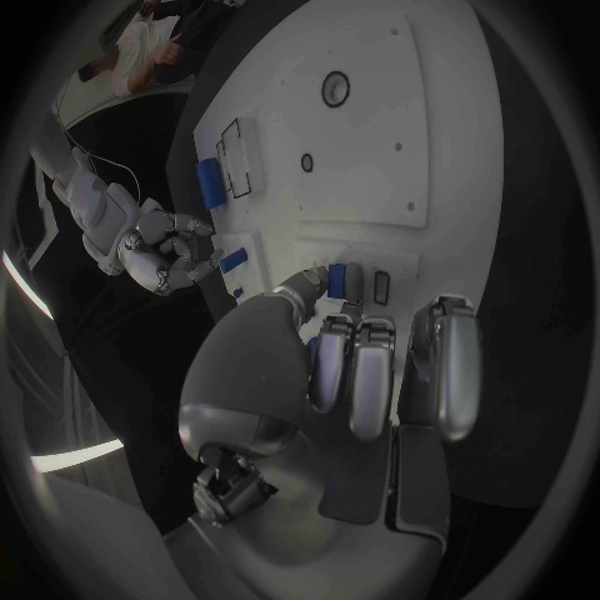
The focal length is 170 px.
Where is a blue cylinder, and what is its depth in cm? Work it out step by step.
Position in the image: (206, 171)
Edges: (206, 160), (215, 207)
Span in pixels = sqrt((215 - 206)^2 + (207 - 160)^2) = 48 px
Real span ≈ 5.8 cm
Depth = focal length * real span / span in pixels = 170 * 5.8 / 48 = 20.5 cm
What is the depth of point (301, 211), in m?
0.15
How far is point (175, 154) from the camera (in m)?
0.33
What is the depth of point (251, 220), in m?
0.21
